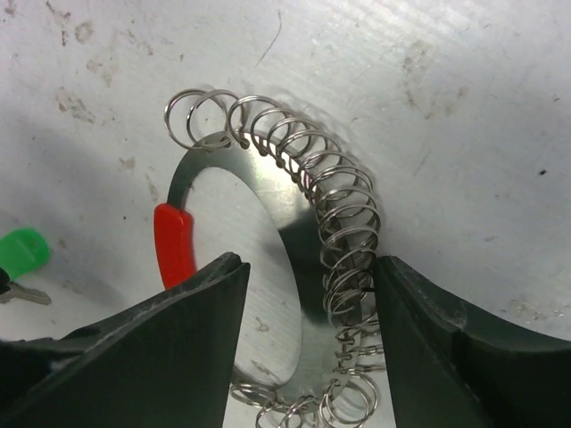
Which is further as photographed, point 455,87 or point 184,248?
point 184,248

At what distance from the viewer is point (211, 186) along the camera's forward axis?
166 mm

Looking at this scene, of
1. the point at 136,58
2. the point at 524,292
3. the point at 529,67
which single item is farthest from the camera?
the point at 136,58

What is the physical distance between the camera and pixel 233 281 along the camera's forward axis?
13.1cm

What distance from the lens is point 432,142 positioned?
0.421ft

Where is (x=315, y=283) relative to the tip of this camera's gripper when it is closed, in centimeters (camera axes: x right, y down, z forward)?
(0.4, 1.1, 1.3)

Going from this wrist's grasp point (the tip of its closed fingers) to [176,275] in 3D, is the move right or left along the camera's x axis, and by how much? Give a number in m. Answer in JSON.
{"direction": "left", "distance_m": 0.059}

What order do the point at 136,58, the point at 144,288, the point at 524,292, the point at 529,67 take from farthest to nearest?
the point at 144,288, the point at 136,58, the point at 524,292, the point at 529,67

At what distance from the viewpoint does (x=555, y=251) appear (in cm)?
12.4

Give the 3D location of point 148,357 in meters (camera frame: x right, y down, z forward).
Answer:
(-0.023, 0.025, 0.068)

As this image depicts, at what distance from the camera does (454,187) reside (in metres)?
0.130

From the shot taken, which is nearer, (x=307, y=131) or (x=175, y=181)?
(x=307, y=131)

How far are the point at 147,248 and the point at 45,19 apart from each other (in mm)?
106

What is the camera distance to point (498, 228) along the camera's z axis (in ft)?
0.423

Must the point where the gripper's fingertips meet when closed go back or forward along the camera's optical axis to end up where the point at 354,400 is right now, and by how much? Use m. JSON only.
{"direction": "forward", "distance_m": 0.026}

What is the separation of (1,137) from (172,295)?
161 millimetres

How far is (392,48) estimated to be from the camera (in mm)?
124

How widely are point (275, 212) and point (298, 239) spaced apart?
14mm

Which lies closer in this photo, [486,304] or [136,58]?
[486,304]

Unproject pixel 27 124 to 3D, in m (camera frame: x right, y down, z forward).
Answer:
(-0.122, -0.043, 0.192)

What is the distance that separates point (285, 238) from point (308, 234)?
0.011 metres

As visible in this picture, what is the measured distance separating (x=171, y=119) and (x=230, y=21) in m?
0.046

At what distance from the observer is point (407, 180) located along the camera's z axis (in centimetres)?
13.5

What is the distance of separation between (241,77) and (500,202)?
0.103 metres

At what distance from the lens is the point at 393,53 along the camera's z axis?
0.407ft

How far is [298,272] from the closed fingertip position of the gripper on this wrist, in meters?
0.016

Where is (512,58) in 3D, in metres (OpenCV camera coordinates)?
(0.069, -0.048, 0.112)
